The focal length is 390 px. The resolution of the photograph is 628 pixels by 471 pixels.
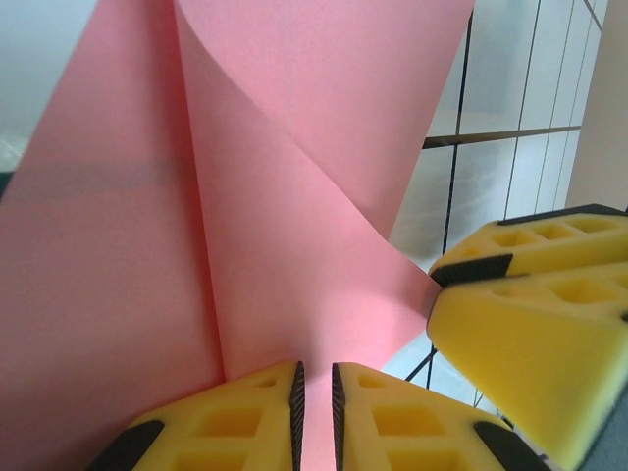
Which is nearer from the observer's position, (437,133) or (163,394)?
(163,394)

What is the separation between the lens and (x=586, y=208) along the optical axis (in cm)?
12.7

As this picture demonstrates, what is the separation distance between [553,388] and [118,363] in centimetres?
8.4

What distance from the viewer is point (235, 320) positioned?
81mm

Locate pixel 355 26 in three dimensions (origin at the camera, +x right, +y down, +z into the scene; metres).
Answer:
(0.011, -0.051, 0.094)

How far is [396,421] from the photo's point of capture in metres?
0.07

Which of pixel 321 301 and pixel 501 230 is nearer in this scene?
pixel 321 301

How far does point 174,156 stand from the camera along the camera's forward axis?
0.06 metres

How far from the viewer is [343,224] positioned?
0.10m

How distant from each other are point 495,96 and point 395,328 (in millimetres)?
126

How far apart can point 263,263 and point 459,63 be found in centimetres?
11.5

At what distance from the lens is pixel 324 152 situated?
0.09m

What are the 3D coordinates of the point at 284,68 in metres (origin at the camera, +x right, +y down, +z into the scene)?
(-0.006, -0.035, 0.079)

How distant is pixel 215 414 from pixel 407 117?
0.327 feet

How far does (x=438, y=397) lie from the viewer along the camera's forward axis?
0.235 feet

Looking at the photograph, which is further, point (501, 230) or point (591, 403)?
point (501, 230)

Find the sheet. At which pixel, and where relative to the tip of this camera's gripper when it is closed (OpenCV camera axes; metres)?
(295, 196), offset (-0.005, -0.043, -0.007)

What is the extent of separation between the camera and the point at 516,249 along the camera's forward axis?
0.353ft
